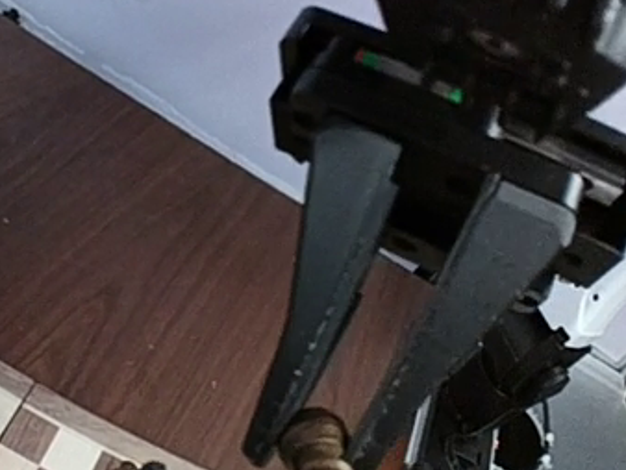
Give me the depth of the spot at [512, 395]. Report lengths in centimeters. Approximately 49.9 cm.
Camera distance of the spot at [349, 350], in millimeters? The camera is 559 mm from the spot at [349, 350].
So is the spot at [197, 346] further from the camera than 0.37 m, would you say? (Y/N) Y.
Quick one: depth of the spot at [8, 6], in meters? Looks like 0.711 m.
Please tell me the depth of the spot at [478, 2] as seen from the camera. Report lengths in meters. Depth: 0.064 m.
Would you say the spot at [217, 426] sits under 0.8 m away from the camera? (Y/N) Y.
